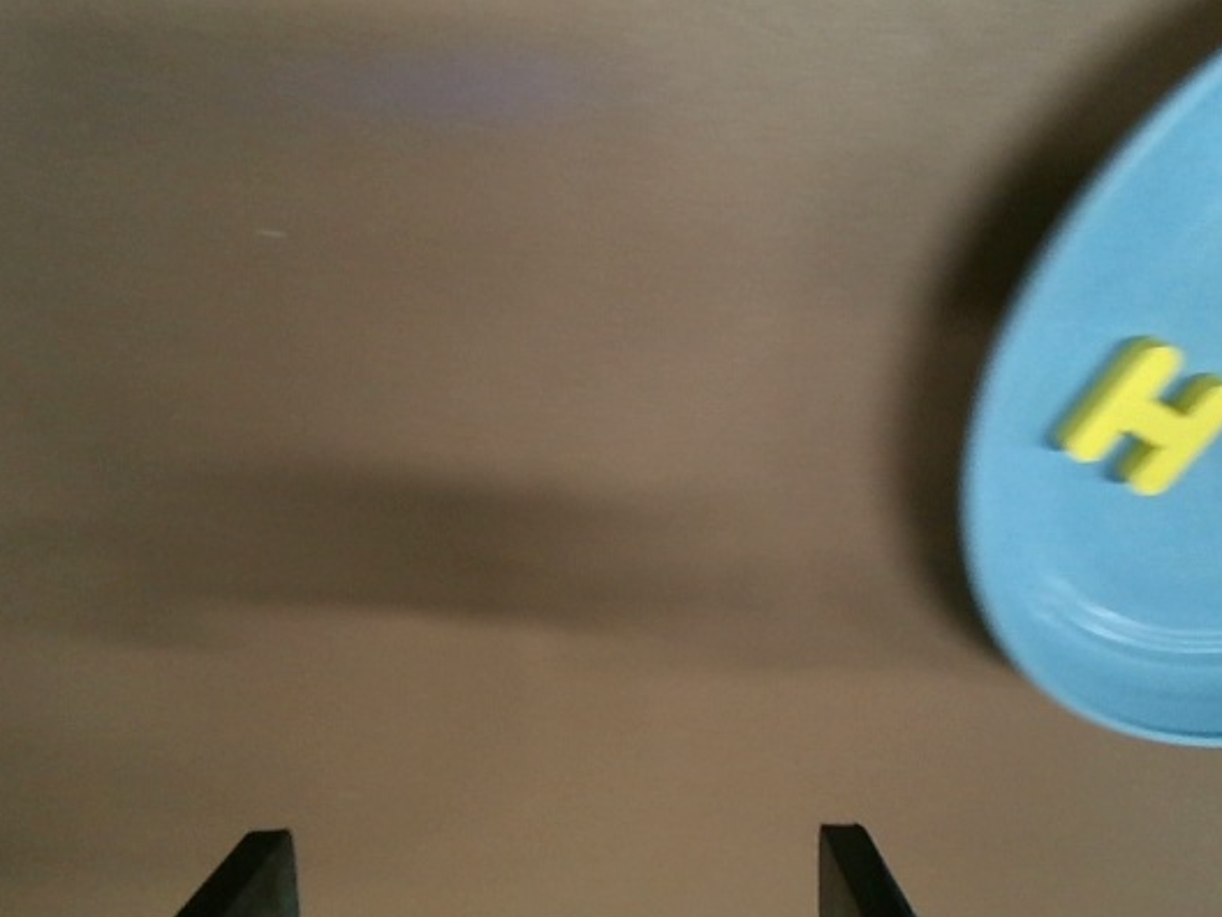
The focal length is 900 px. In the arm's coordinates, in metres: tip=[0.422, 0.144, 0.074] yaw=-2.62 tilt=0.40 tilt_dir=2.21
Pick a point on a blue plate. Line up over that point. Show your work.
Blue plate: pixel (1172, 626)
Where the gripper would land: (556, 598)
Error right in the picture ≈ 0.166 m
Error up in the picture ≈ -0.016 m
Picture right, in the arm's axes = (cos(yaw), sin(yaw)) = (cos(-2.62), sin(-2.62)) = (-0.867, -0.498)
Picture up, in the arm's axes = (-sin(yaw), cos(yaw)) = (0.498, -0.867)
Move = error right · picture right + error up · picture up = 0.166 · (-0.867, -0.498) + (-0.016) · (0.498, -0.867) = (-0.152, -0.069) m
Target = tip + move = (0.422, 0.144) + (-0.152, -0.069) = (0.270, 0.075) m
Distance to move = √((-0.152)² + (-0.069)²) = 0.167 m
Lined up to begin with (within 0.02 m)? 0.167 ≥ 0.02, so no
